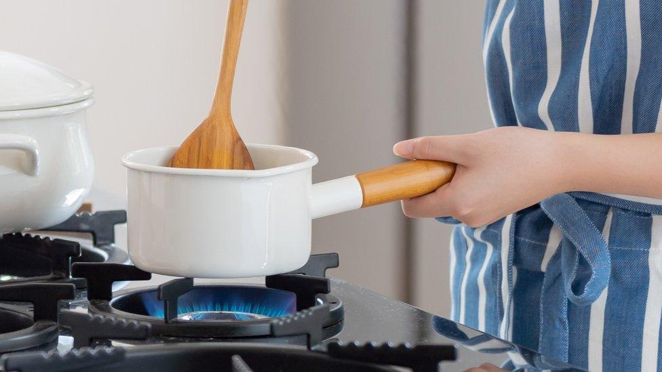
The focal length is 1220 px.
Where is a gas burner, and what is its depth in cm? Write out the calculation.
Pixel: (213, 300)
Opposite edges: (89, 300), (341, 302)
Span in the image = √((341 - 89)² + (302 - 300)²) = 252 px
Physical span ≈ 20.7 cm
Distance from the camera = focal length × physical span / span in the image = 1220 × 20.7 / 252 = 100.2 cm
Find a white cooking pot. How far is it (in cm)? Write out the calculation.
Pixel: (249, 209)
Opposite edges: (130, 228), (450, 176)
Span in the image = √((450 - 130)² + (228 - 176)²) = 324 px
Physical span ≈ 24.2 cm
Distance from the camera = focal length × physical span / span in the image = 1220 × 24.2 / 324 = 91.1 cm
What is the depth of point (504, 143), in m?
1.111
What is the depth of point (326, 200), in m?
0.967
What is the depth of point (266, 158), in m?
1.023
